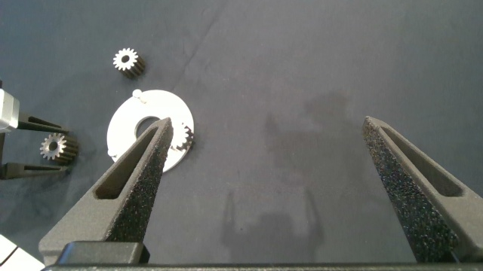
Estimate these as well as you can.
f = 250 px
> I'd like to know the width of the gear at pixel (128, 63). (in cm) Tell me briefly.
Roughly 4.8 centimetres.
> What's the length of the vector from the white disc at pixel (156, 104) to the gear at pixel (128, 63) in cm? Tell me briefly.
Around 8.6 centimetres.
